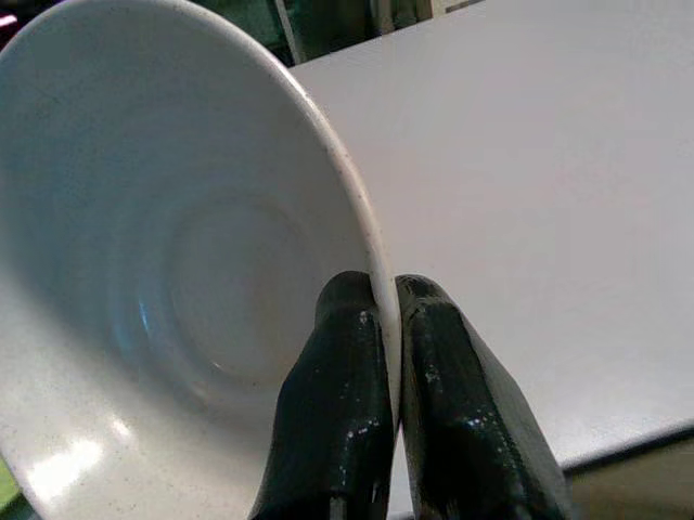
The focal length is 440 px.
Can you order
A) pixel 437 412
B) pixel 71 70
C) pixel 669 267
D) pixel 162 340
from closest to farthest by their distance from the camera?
1. pixel 437 412
2. pixel 71 70
3. pixel 162 340
4. pixel 669 267

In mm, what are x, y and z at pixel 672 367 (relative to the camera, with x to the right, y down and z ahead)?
(165, 57, 222)

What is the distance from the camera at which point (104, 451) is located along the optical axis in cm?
14.9

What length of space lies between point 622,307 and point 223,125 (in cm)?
24.8

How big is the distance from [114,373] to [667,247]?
31.4 cm

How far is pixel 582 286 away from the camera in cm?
27.6

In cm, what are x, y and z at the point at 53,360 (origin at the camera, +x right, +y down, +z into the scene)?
(-10.1, 3.7, 15.1)

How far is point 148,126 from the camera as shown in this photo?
0.412 ft

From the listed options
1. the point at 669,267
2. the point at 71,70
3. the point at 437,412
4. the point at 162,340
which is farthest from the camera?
the point at 669,267

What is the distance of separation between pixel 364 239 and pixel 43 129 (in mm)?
107

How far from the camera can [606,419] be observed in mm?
212

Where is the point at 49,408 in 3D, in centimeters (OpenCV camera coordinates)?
(-10.2, 5.3, 15.0)

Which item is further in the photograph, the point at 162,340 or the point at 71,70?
the point at 162,340

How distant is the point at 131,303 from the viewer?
0.15 metres

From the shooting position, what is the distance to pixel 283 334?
5.31 inches

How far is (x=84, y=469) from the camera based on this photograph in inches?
5.75

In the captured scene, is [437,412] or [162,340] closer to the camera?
[437,412]

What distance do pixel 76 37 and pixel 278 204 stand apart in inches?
2.38

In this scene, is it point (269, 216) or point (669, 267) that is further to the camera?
point (669, 267)

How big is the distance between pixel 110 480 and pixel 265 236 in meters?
0.10

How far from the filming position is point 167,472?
145 millimetres

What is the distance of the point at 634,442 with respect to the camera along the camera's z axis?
20.3 cm
